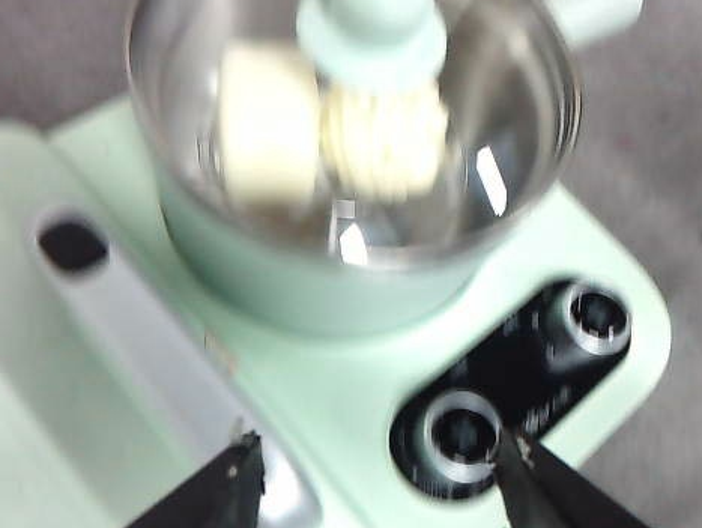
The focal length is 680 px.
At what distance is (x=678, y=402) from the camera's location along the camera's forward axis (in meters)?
0.363

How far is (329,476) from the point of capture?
26.7 centimetres

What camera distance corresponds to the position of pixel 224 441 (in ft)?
0.661

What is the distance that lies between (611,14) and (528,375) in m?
0.166

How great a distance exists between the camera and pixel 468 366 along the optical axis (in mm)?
291

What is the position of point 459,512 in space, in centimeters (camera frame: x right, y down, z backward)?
(4.3, 9.9, -26.8)

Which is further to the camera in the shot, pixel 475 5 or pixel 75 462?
pixel 475 5

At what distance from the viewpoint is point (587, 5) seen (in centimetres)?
30.4

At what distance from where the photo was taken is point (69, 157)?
0.300 m

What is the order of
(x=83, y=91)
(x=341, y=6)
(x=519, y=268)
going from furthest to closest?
(x=83, y=91) → (x=519, y=268) → (x=341, y=6)

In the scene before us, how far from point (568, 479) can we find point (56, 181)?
23.1 centimetres

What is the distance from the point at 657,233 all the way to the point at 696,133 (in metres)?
0.086

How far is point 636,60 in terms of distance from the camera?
455 millimetres

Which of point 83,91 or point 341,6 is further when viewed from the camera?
point 83,91

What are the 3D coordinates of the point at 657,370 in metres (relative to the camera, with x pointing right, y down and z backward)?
(0.141, 0.049, -0.308)

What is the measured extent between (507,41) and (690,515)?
0.253 m

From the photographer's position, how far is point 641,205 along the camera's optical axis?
41.1 cm

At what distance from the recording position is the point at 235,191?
9.98 inches

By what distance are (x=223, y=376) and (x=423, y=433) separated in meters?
0.090

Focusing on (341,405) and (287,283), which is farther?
(341,405)

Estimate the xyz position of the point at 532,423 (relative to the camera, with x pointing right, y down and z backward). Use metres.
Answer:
(0.077, 0.068, -0.285)

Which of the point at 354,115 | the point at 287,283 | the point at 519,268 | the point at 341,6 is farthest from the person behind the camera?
the point at 519,268

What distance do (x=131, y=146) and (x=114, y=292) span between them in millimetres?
115
